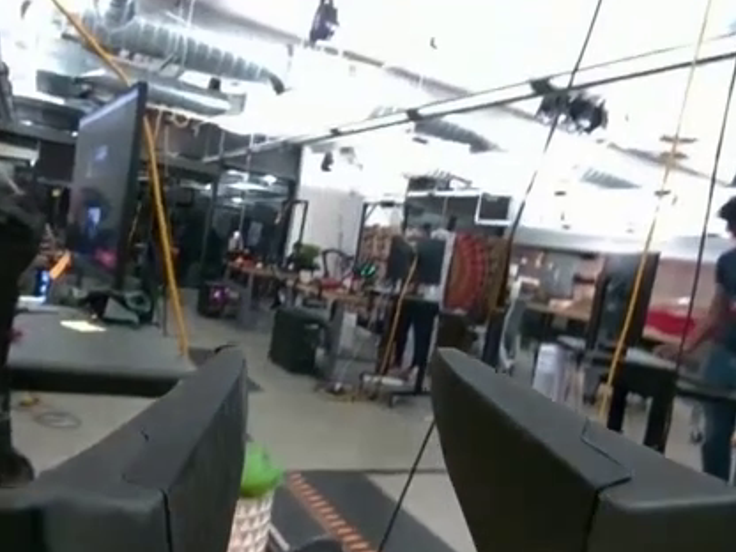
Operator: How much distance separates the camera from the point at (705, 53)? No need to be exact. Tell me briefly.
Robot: Roughly 9 feet from the viewpoint.
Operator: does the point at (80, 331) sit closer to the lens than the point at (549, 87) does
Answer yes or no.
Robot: yes
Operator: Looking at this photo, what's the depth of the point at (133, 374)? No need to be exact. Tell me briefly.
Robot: 3 feet, roughly.
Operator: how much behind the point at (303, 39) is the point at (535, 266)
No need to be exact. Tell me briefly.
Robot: The gap is 3 feet.
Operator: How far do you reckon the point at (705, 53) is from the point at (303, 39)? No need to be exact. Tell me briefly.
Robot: It's about 9 feet.
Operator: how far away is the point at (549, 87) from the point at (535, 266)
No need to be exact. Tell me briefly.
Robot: Best guess: 7 feet.
